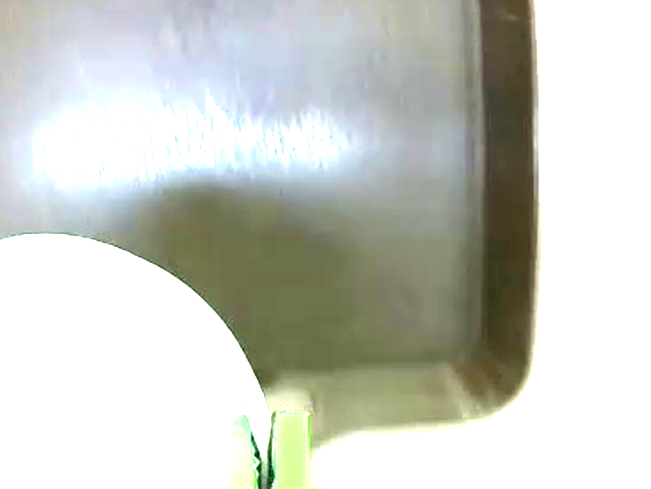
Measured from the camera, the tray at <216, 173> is 28 centimetres away.
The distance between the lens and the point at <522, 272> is 29 centimetres.
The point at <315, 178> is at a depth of 29 centimetres.
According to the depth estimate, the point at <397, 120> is 29 centimetres from the camera.
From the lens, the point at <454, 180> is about 29 centimetres away.
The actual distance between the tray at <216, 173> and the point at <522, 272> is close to 15 centimetres.
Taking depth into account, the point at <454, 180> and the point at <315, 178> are 6 centimetres apart.
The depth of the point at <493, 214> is 30 centimetres.
